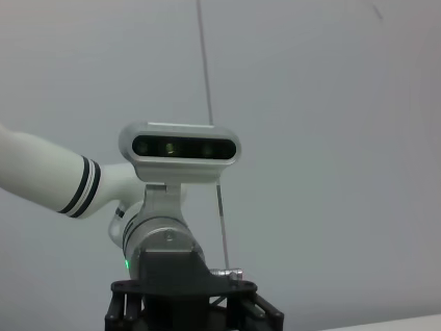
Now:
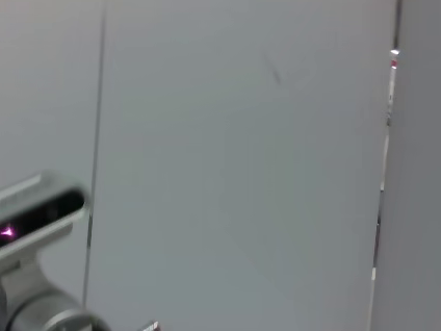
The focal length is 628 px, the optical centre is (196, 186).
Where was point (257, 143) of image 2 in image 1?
[367, 84]
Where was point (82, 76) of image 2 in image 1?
[187, 56]
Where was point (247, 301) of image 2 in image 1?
[384, 242]
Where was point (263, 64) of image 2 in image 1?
[360, 4]
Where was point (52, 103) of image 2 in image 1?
[165, 87]
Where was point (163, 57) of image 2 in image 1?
[260, 21]
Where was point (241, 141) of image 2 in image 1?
[351, 86]
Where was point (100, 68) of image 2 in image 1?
[202, 44]
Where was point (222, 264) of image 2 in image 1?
[352, 210]
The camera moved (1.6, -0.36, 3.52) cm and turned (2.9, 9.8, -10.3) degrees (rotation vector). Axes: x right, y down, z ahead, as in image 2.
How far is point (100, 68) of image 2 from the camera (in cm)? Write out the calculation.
Same point in image 1: (202, 44)
Lens distortion: small
With the camera's turn undone = (202, 44) rotated by (-2.9, -9.8, 10.3) degrees = (117, 69)
Parallax in x = 117 − 100 = 17 px
Pixels from centre = 117 − 196 = -79 px
Depth = (focal length × move right − pixels from centre × move ahead) / parallax = (628 × 1.6 − (-79) × 3.52) / 17 = (1004.8 − (-278.08)) / 17 = 1282.88 / 17 = 75.5 cm
